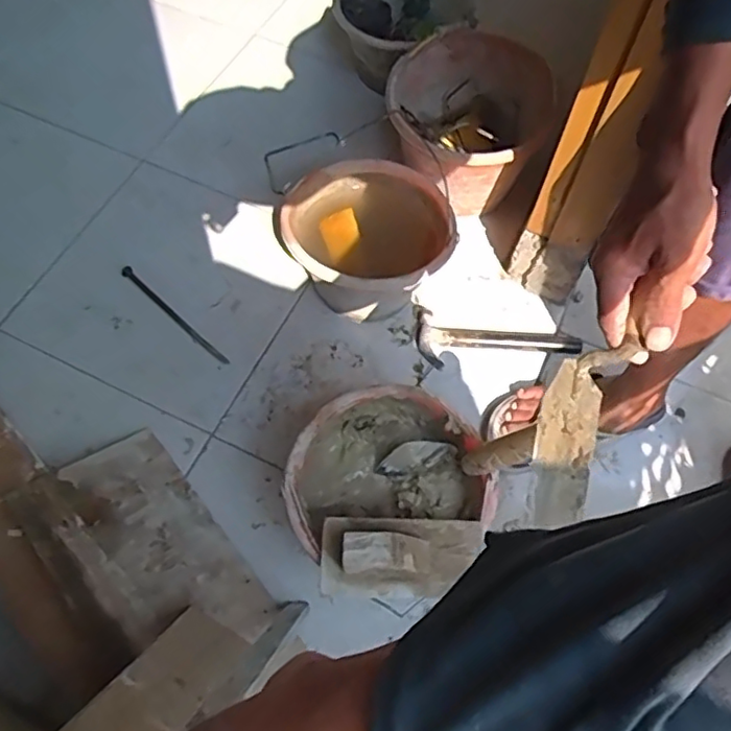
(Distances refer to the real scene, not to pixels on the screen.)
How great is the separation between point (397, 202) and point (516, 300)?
0.825 ft

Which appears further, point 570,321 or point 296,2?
point 296,2

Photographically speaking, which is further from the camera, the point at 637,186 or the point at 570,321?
the point at 570,321

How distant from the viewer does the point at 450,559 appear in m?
0.697

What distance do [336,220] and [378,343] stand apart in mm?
202

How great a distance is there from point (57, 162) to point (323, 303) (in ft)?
2.177

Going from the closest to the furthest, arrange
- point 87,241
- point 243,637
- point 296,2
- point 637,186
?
point 637,186 < point 243,637 < point 87,241 < point 296,2

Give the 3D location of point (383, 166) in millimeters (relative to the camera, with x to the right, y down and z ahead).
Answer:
(28, -307, 975)

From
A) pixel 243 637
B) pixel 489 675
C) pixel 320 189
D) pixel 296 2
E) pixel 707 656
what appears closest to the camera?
pixel 707 656

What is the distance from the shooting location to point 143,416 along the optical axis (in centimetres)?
94.1

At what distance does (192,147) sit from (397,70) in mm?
442

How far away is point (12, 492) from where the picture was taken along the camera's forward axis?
83.7 centimetres

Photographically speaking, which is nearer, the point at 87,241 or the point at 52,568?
the point at 52,568

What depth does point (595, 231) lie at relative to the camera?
34.53 inches

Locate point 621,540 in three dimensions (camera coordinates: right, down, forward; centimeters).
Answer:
(8.9, 6.0, 21.8)

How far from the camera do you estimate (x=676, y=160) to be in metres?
0.409

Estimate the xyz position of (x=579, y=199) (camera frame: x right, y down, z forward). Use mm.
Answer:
(284, -220, 838)

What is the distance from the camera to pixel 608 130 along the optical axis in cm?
73.5

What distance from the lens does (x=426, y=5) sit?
1.193m

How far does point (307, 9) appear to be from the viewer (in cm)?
143.1

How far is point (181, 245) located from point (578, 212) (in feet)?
2.175

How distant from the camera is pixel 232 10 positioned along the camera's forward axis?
1324mm

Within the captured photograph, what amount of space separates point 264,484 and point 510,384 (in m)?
0.401
